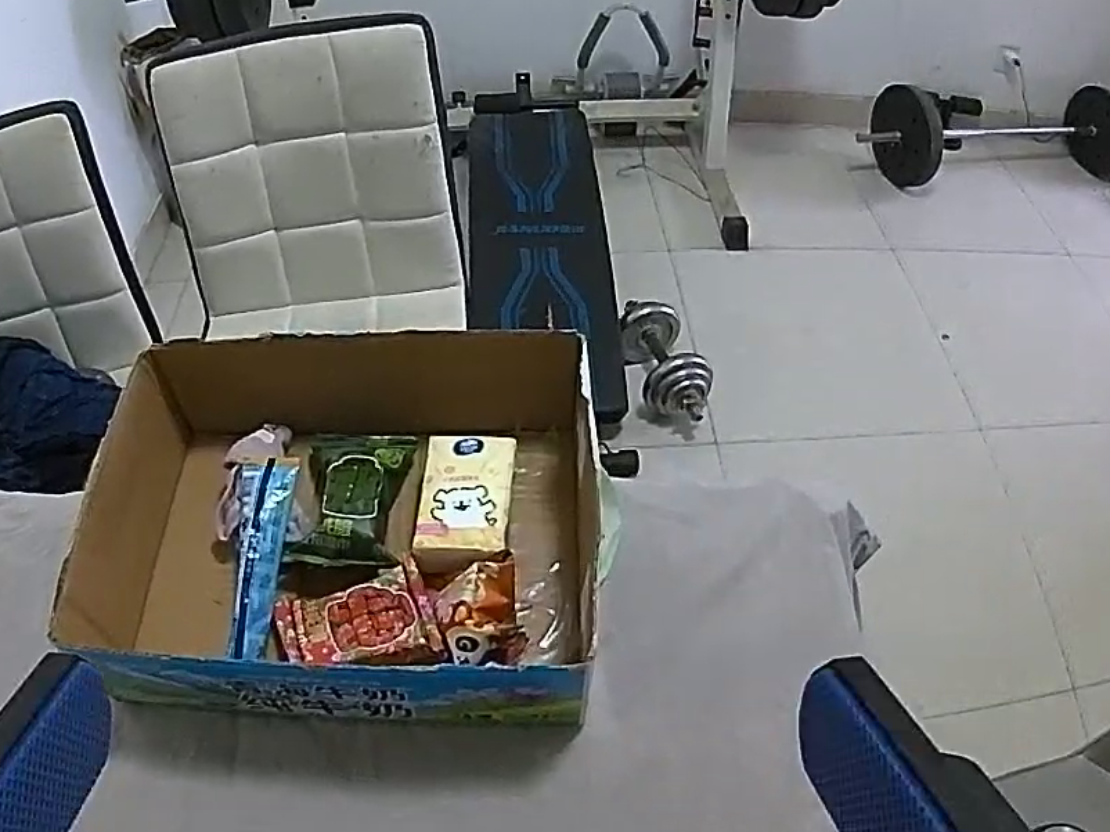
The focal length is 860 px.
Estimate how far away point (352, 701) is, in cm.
48.1
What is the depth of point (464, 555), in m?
0.546
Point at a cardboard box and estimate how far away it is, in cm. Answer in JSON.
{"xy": [100, 507], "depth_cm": 53.2}
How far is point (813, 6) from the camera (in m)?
1.530
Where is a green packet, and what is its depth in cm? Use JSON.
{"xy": [349, 500], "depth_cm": 57.6}
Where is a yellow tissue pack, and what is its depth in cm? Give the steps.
Location: (464, 500)
Opposite edges: (420, 494), (511, 503)
Size in the image = √((511 − 420)² + (503 − 494)²) = 91 px
Real size ≈ 6.1 cm
Distance from the camera = focal length × real size ÷ size in the image = 860 × 6.1 ÷ 91 = 57.6 cm
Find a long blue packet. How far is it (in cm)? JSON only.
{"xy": [259, 541], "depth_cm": 55.2}
